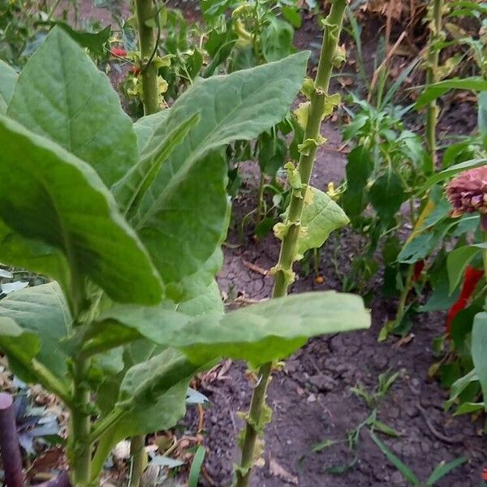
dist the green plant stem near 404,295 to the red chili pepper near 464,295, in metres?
Close to 0.23 m.
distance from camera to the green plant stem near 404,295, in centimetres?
154 cm.
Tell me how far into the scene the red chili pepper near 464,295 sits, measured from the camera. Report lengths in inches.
The red chili pepper near 464,295 sits about 52 in away.
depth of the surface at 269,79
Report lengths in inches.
Close to 30 in.
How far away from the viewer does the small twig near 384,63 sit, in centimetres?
Looks like 184 cm.
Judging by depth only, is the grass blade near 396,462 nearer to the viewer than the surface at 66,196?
No.
